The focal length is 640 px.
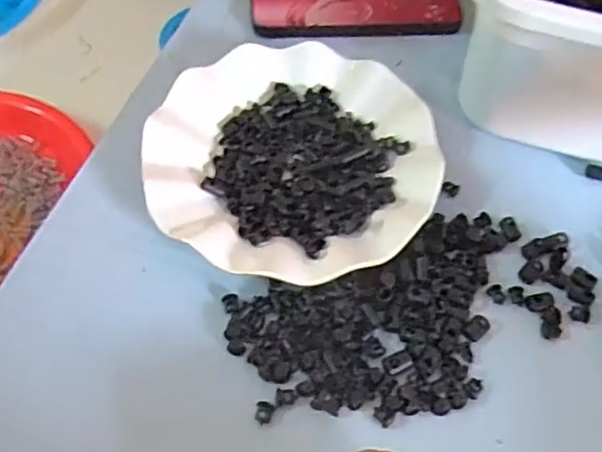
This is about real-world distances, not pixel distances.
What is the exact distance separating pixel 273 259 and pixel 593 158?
0.762 ft

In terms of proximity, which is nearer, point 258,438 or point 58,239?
point 258,438

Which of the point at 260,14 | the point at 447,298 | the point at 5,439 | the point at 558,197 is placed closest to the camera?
the point at 5,439

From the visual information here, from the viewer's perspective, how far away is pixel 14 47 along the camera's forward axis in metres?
0.578

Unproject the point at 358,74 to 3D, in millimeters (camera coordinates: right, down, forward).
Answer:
(40, -106, 446)

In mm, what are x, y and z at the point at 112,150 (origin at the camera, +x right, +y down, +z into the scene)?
(-123, -49, 419)

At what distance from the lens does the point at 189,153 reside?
0.414m

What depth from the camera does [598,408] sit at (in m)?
0.346

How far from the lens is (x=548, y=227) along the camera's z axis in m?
0.405

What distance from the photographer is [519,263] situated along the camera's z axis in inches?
15.38

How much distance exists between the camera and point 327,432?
13.11 inches

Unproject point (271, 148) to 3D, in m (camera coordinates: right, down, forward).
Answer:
(-0.019, -0.051, 0.421)

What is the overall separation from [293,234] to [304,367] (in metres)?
0.080

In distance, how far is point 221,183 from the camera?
40.2 centimetres

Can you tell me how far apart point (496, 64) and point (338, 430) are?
241 mm

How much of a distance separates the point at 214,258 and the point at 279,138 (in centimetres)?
10.6

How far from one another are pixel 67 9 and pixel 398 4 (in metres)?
0.315

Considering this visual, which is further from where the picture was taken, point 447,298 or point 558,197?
point 558,197

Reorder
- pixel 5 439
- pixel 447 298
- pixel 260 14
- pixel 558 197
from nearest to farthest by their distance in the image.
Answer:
pixel 5 439, pixel 447 298, pixel 558 197, pixel 260 14

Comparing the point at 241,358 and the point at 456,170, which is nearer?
the point at 241,358

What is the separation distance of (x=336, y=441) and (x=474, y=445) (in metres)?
0.074

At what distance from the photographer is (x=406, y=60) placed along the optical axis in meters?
0.478

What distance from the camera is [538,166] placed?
43.4 cm
